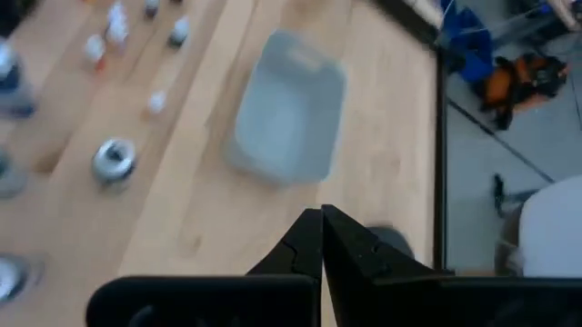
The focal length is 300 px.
alignment move for the bottle at pixel (16, 101)? left 27.2 centimeters and up 1.3 centimeters
how far ahead along the gripper direction is the bottle at pixel (16, 101) 18.6 centimeters
